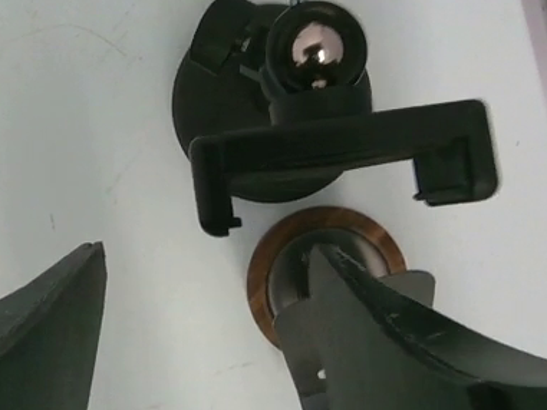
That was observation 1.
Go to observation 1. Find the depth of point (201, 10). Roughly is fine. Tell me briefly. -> It's roughly 32 cm from the lens.
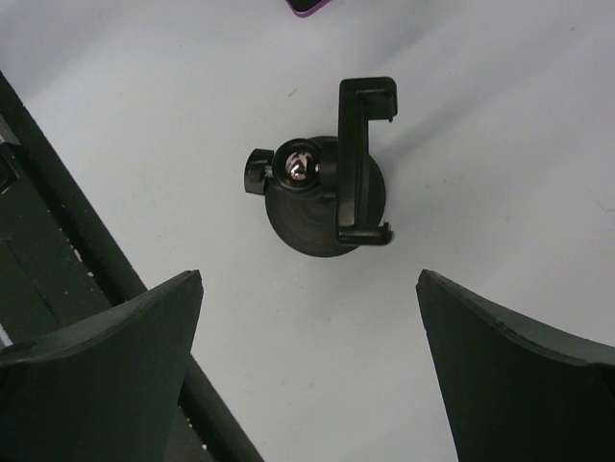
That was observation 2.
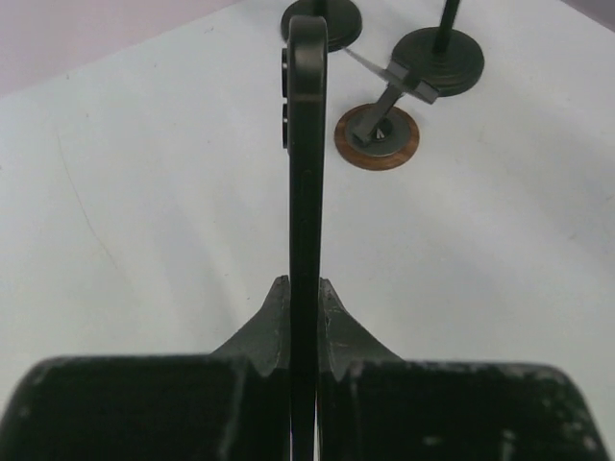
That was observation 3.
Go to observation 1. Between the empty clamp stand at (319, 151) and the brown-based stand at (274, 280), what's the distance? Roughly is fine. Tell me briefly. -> About 17 cm apart.
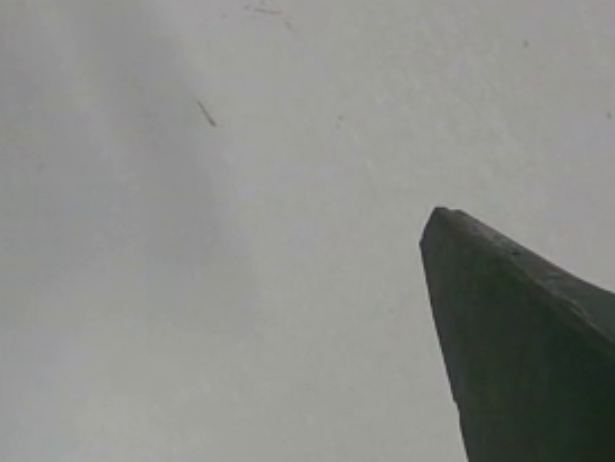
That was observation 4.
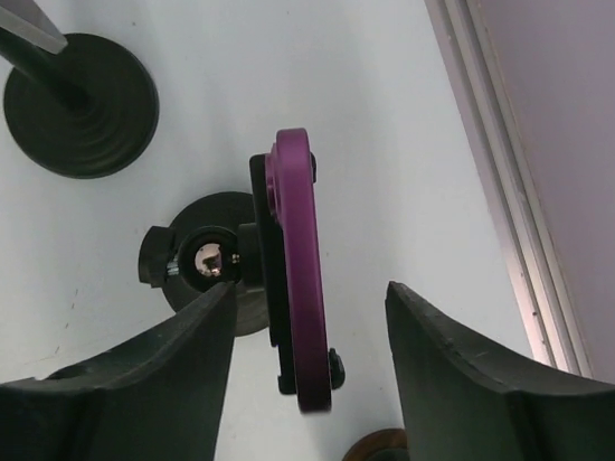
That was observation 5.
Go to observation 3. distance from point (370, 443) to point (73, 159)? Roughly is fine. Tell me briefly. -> Around 51 cm.
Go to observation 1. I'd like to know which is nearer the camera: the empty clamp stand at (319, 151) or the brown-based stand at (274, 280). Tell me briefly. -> The empty clamp stand is the nearer one.
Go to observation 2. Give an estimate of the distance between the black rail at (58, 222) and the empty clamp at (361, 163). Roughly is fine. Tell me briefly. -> Straight line: 37 cm.
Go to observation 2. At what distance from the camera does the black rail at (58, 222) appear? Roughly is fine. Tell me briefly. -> 39 cm, roughly.
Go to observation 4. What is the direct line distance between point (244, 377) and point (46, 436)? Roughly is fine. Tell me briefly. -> Around 7 cm, point to point.
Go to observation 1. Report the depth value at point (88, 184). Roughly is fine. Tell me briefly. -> I'd estimate 32 cm.
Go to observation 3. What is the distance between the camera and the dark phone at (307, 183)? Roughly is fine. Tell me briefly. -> I'd say 9 cm.
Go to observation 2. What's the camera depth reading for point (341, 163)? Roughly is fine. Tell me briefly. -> It's about 17 cm away.
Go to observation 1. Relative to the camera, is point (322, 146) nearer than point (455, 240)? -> yep
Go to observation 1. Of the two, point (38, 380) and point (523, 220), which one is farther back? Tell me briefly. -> Point (523, 220), I'd say.
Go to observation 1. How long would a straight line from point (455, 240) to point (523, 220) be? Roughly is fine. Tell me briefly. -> 4 cm or so.
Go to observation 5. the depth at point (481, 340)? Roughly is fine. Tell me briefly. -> Roughly 9 cm from the viewpoint.
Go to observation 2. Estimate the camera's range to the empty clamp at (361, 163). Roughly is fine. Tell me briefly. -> I'd say 17 cm.
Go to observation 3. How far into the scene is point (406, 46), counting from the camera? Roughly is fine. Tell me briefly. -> Approximately 47 cm.
